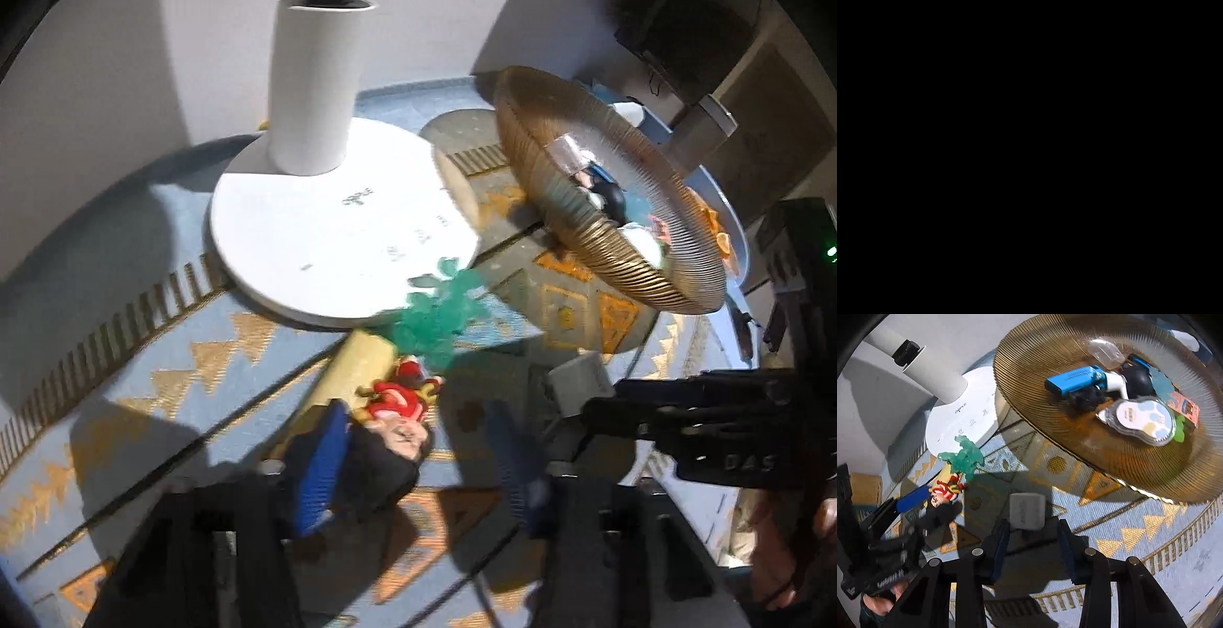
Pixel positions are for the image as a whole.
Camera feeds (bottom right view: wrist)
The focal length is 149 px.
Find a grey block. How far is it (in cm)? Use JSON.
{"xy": [1027, 511], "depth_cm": 11.7}
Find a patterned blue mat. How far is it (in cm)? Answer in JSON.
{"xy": [1150, 531], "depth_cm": 10.5}
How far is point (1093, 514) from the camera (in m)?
0.125
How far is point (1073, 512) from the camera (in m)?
0.131
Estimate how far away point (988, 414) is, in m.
0.151
